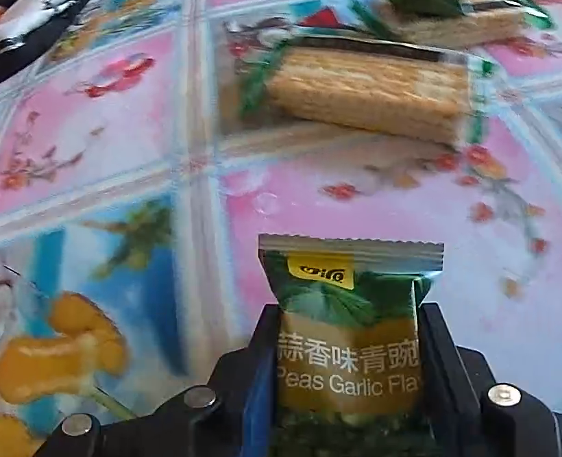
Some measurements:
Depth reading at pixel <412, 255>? about 0.110 metres
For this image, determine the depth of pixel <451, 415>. about 0.072 metres
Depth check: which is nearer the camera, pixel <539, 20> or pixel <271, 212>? pixel <271, 212>
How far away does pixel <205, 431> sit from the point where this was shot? about 0.074 metres
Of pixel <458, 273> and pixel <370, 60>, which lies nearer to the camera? pixel <458, 273>
